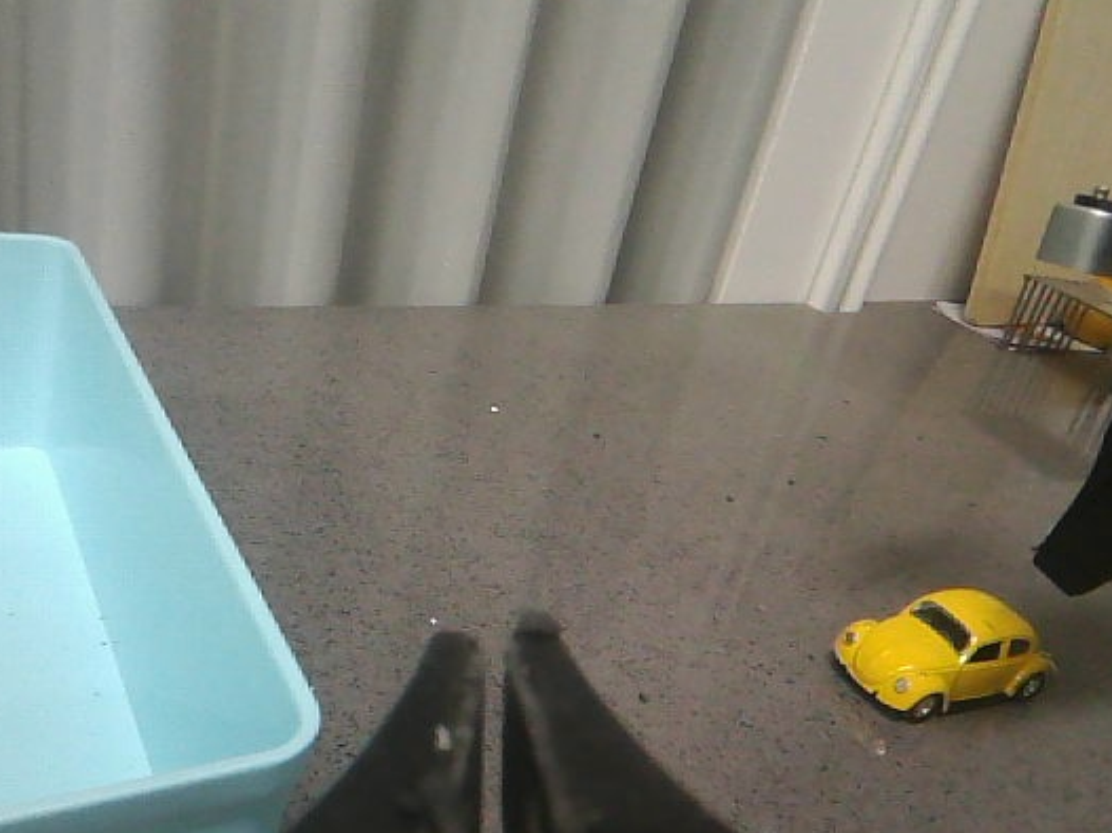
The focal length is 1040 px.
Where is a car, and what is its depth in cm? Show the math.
Position in the image: (959, 644)
Opposite edges: (846, 672), (1037, 634)
Apparent span = √((1037 - 846)² + (672 - 634)²) = 195 px
Real span ≈ 8.7 cm
Distance = focal length · real span / apparent span = 1040 · 8.7 / 195 = 46.4 cm
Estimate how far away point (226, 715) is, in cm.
26.5
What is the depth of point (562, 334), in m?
0.78
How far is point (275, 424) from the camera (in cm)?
55.6
